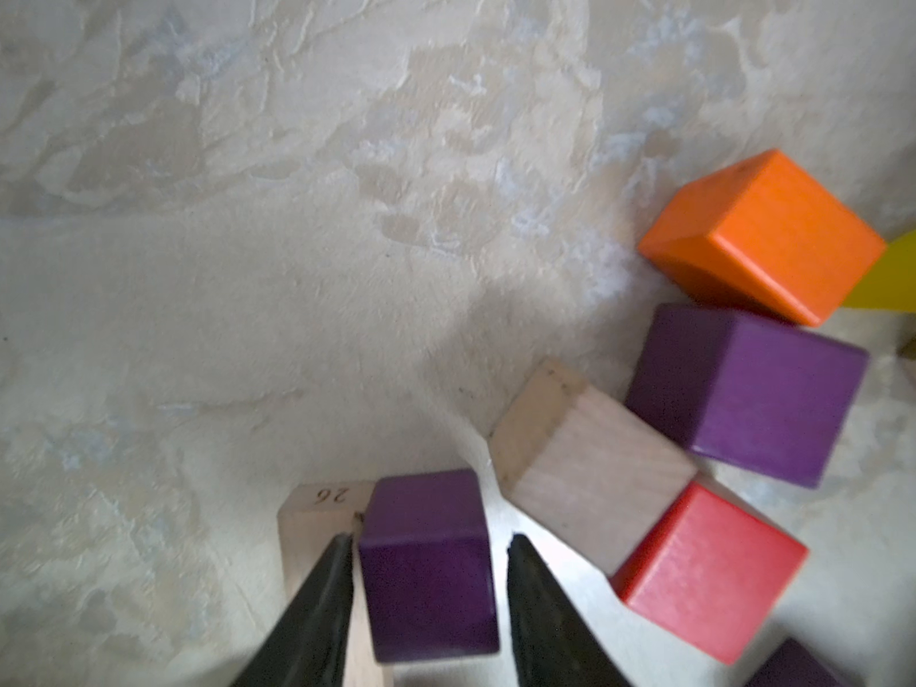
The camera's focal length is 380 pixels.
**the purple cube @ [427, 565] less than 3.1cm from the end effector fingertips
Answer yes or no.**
Yes

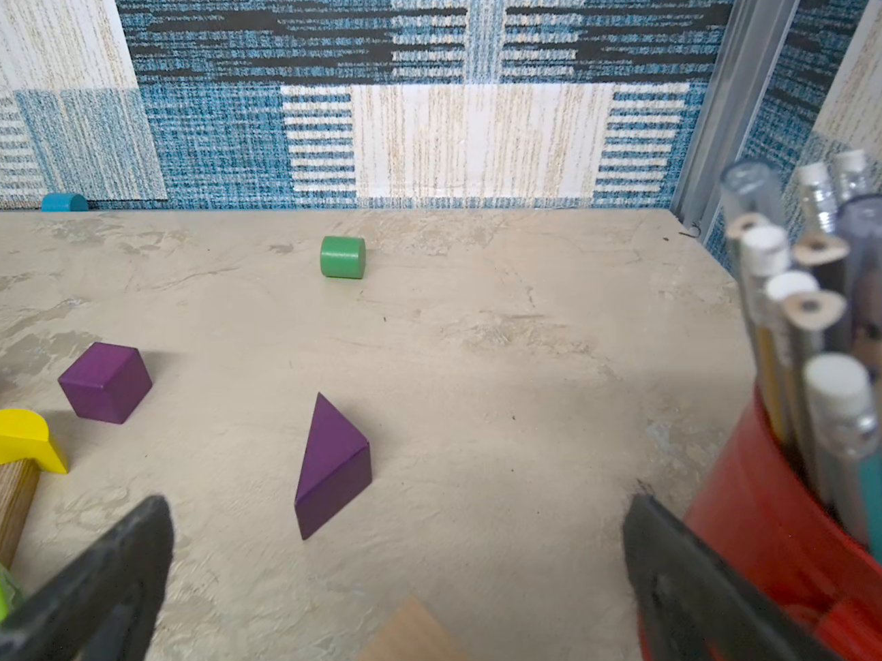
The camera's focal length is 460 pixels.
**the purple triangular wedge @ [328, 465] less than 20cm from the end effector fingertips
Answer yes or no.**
Yes

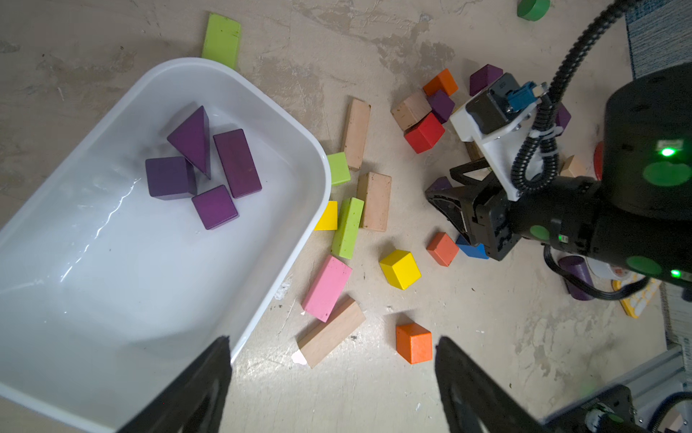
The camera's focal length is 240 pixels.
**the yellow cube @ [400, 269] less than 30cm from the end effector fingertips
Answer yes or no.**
Yes

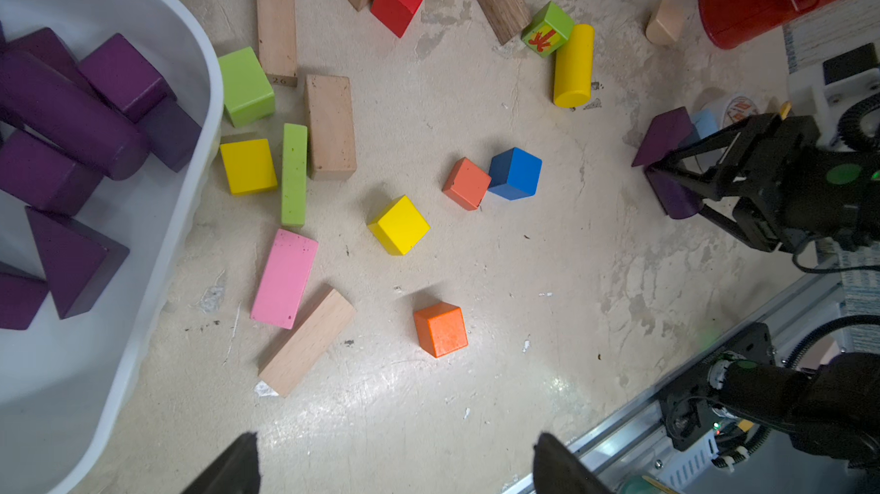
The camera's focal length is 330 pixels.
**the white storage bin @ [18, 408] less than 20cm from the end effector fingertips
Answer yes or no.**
No

